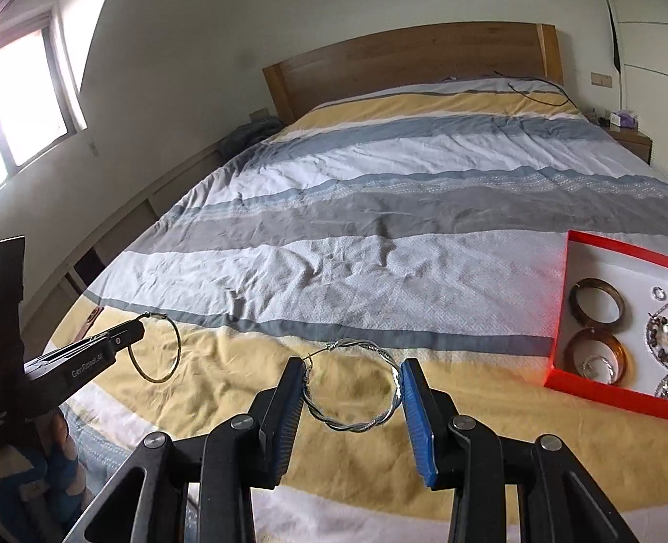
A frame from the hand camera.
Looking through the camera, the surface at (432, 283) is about 354 mm away.
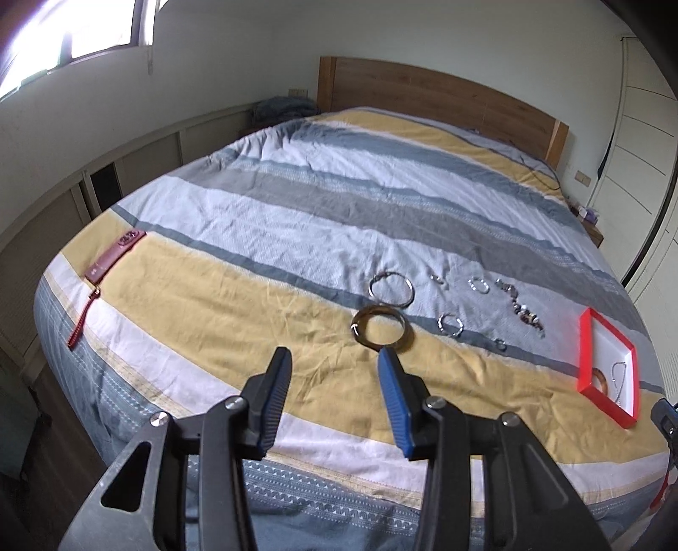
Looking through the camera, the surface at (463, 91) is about 1227 mm away.
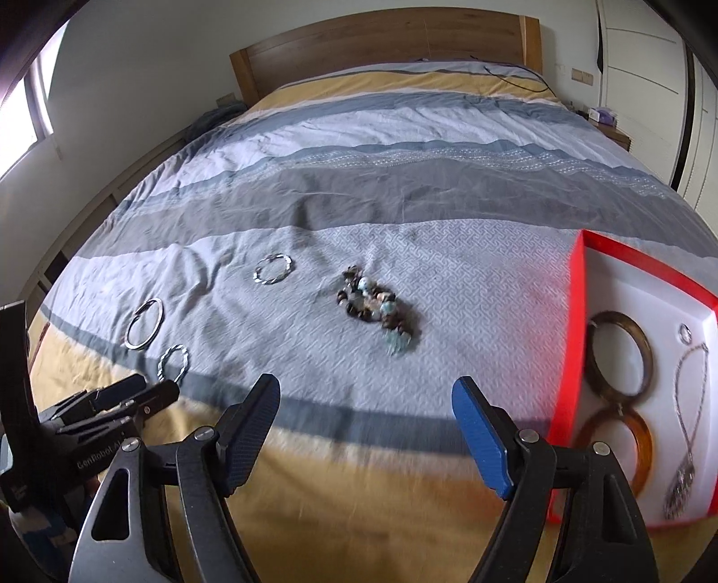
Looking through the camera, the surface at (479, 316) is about 186 mm away.
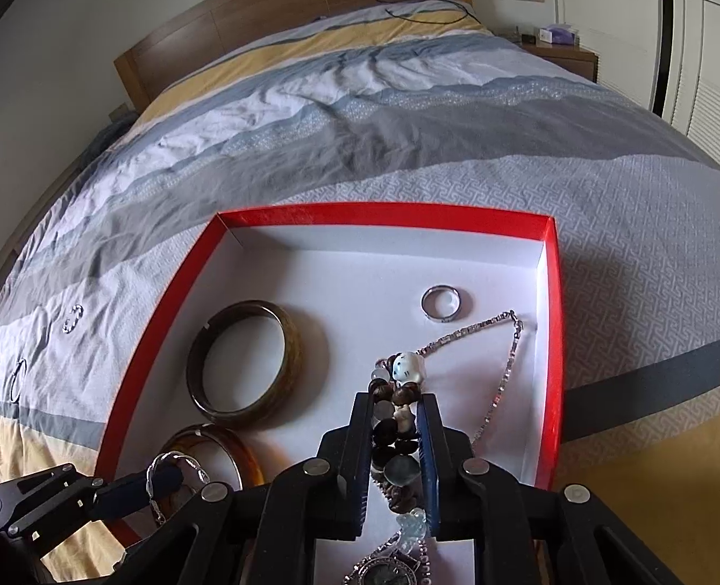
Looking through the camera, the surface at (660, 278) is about 129 mm away.
